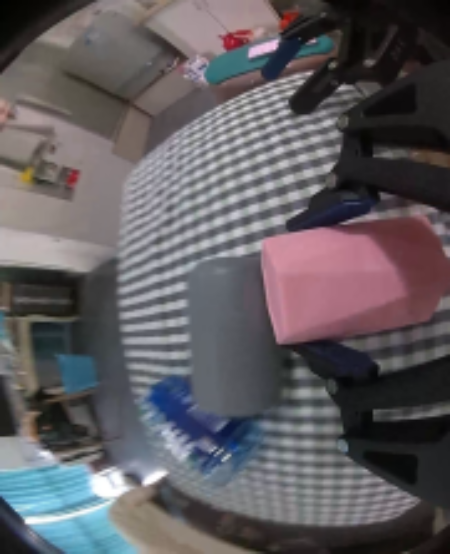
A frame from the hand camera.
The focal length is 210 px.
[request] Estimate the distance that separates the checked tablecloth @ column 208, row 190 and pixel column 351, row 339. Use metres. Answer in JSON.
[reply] {"result_m": 0.209}
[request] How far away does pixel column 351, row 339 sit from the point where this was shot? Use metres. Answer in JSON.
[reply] {"result_m": 0.144}
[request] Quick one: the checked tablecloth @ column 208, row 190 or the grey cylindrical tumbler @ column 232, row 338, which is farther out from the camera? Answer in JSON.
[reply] {"result": "checked tablecloth"}
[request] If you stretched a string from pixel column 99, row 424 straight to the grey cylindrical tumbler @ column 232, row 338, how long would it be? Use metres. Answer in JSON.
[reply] {"result_m": 2.415}
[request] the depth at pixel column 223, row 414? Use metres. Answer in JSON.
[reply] {"result_m": 0.118}
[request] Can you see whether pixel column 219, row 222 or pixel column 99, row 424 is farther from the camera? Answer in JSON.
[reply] {"result": "pixel column 99, row 424"}
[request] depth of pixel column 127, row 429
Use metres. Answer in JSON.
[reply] {"result_m": 1.213}
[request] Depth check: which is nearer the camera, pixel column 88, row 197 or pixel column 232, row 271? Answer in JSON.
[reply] {"result": "pixel column 232, row 271"}
